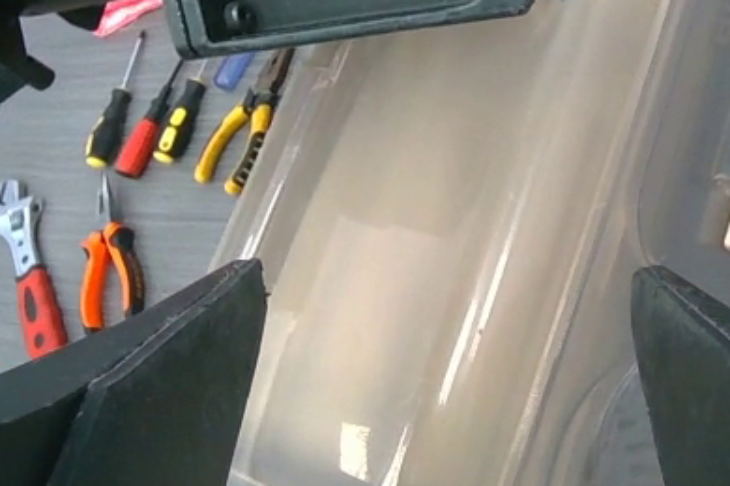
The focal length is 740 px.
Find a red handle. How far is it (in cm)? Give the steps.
Location: (135, 154)
Opposite edges: (126, 174), (152, 122)
Size in pixels = sqrt((152 - 126)^2 + (174 - 122)^2) = 58 px
Real size: about 5.4 cm
Distance from the camera = focal length * real size / size in pixels = 740 * 5.4 / 58 = 68.9 cm
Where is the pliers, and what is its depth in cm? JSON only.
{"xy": [111, 243], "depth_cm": 65.2}
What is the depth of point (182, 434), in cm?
10.6
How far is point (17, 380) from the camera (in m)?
0.084
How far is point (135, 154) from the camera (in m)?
0.683
